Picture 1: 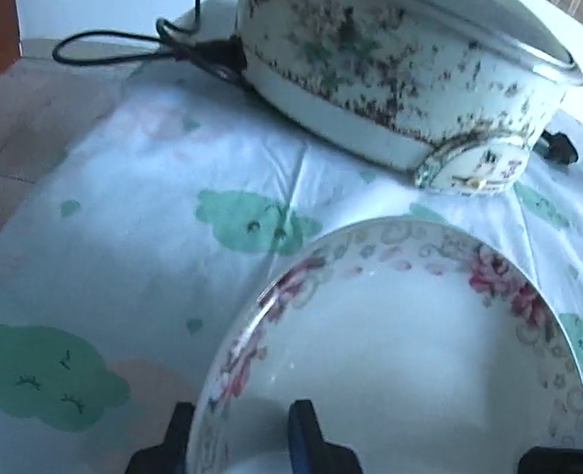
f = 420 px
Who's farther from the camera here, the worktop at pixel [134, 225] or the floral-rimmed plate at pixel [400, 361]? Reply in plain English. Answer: Looks like the worktop.
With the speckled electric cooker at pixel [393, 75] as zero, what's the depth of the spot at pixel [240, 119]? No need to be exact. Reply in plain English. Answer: The gap is 0.06 m.
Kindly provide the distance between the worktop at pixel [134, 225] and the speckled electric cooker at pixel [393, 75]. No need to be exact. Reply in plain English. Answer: Roughly 0.16 m in a straight line.
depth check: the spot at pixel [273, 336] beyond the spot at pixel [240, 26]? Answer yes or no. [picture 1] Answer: no
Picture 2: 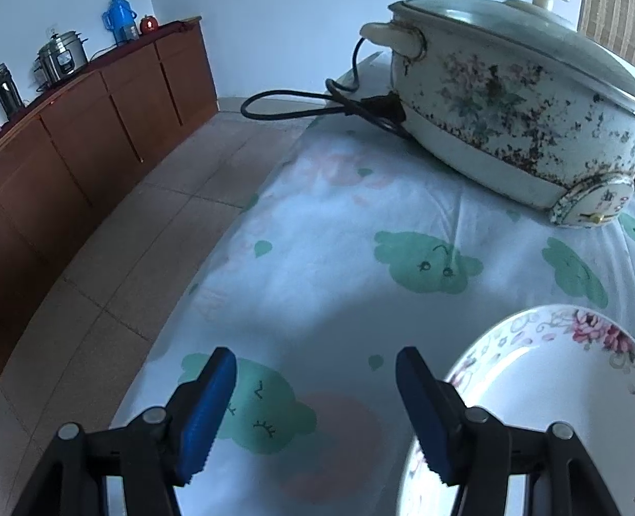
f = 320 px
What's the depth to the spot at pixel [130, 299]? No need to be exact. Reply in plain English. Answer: Maybe 1.15 m.
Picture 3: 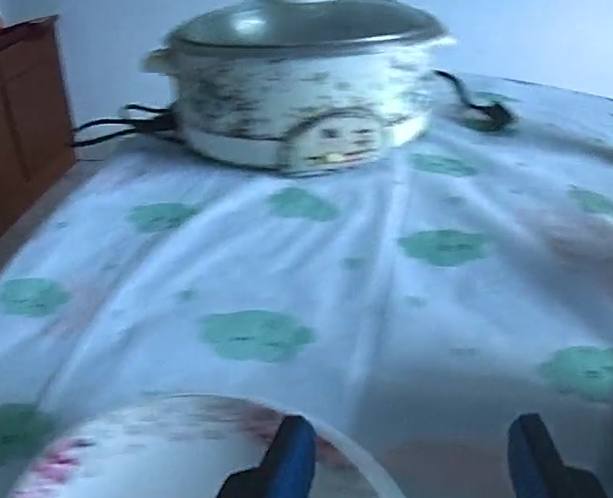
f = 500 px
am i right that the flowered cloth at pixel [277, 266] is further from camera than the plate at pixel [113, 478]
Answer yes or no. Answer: yes
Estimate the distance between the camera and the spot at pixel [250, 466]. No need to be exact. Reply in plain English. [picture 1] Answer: The depth is 0.11 m.
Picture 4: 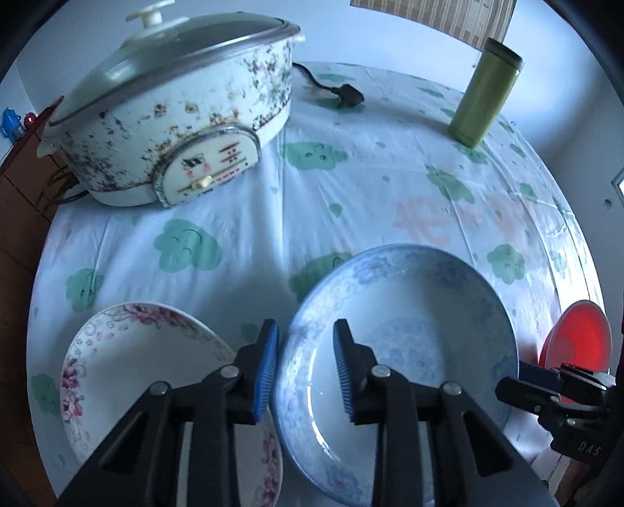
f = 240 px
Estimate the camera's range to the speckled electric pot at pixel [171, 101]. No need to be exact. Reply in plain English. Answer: It's roughly 0.11 m from the lens.
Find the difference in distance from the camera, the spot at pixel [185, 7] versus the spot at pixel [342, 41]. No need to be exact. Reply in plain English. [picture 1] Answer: Depth difference is 1.39 m.
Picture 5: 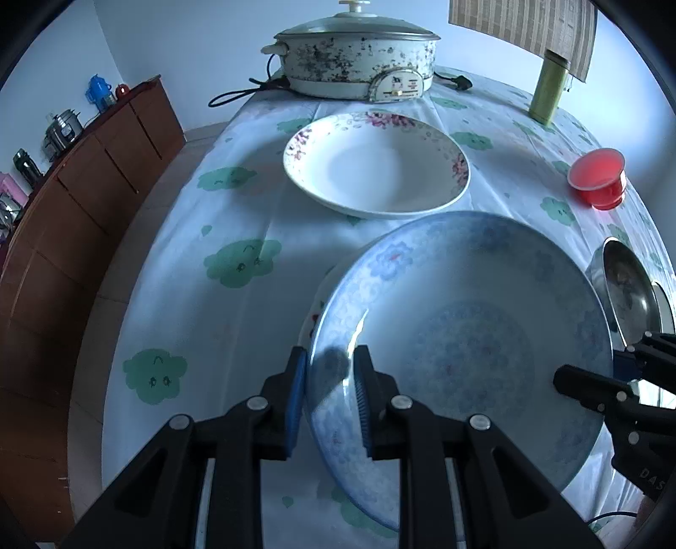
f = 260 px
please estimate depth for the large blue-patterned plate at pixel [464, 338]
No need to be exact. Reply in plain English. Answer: It's 0.14 m away.
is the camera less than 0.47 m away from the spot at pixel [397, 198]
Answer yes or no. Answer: yes
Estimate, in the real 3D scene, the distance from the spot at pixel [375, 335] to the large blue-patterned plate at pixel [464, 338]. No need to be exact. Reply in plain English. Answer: About 0.06 m.
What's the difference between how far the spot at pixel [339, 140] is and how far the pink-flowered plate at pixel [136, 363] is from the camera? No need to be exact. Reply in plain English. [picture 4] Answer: The spot at pixel [339, 140] is farther by 0.10 m.
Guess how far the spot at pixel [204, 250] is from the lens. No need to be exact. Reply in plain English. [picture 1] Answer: About 0.20 m from the camera.
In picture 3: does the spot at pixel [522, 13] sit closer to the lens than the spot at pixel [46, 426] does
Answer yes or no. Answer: no
